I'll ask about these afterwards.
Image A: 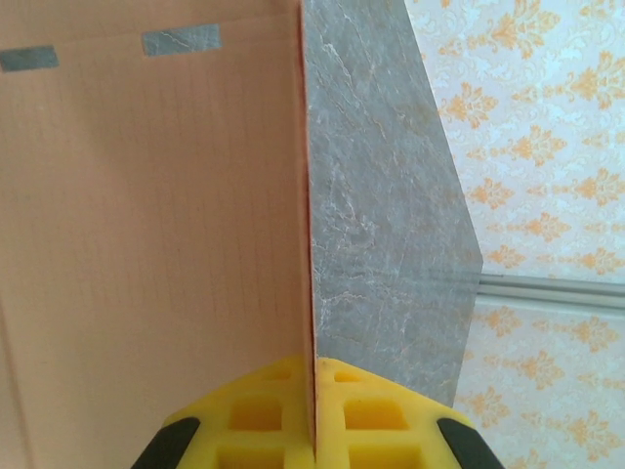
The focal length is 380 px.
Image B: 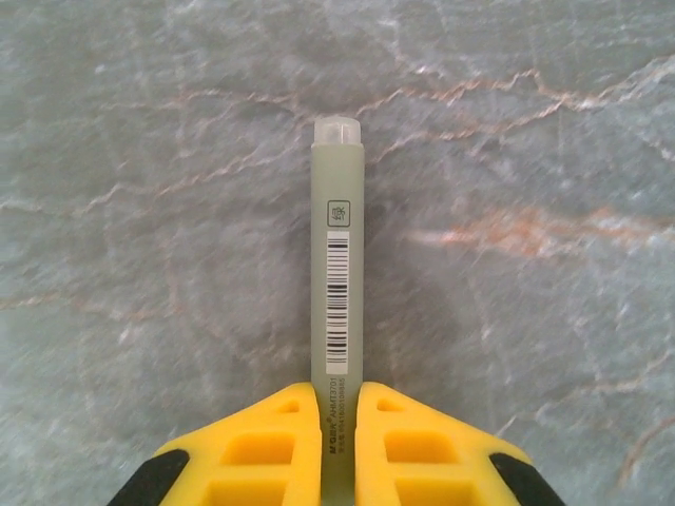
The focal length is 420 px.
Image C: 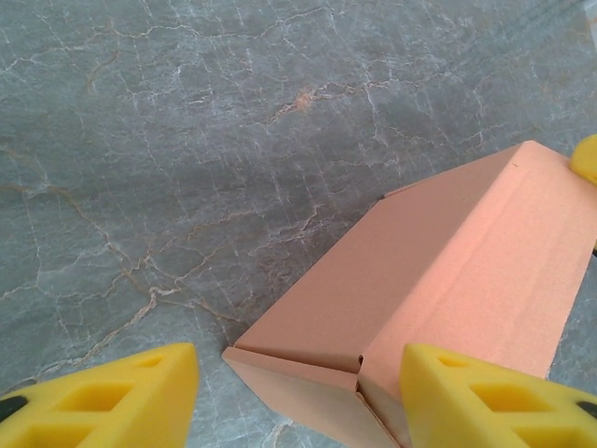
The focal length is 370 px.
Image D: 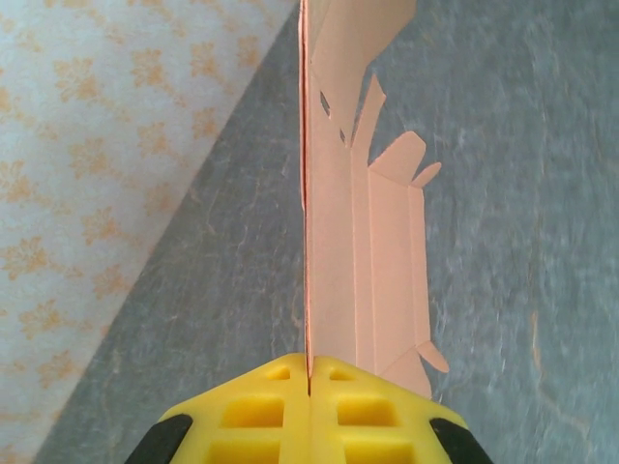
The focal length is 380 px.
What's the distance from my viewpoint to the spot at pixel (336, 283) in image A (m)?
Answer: 0.284 m or so.
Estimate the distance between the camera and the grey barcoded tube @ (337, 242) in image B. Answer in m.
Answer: It's roughly 0.084 m from the lens.
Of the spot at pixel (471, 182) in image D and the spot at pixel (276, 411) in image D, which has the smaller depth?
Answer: The spot at pixel (276, 411) in image D, it seems.
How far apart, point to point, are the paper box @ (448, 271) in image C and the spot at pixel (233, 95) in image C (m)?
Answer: Somewhere around 0.158 m.
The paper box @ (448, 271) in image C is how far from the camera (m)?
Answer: Roughly 0.119 m.
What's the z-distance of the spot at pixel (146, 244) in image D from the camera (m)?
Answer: It's about 0.599 m away.
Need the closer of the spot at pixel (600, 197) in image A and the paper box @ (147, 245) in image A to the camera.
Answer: The paper box @ (147, 245) in image A.
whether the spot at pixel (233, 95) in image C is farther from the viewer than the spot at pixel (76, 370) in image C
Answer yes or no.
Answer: yes
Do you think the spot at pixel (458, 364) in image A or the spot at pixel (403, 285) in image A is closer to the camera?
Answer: The nearer one is the spot at pixel (403, 285) in image A.
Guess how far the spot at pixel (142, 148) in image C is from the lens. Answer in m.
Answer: About 0.182 m from the camera.
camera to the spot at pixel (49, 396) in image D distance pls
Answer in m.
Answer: About 0.552 m from the camera.
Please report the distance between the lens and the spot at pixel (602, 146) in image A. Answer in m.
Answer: I'd estimate 0.415 m.
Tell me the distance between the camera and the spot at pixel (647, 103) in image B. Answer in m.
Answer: I'd say 0.093 m.
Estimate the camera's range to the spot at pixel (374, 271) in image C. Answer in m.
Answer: Somewhere near 0.148 m.
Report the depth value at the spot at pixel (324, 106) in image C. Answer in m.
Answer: About 0.250 m from the camera.
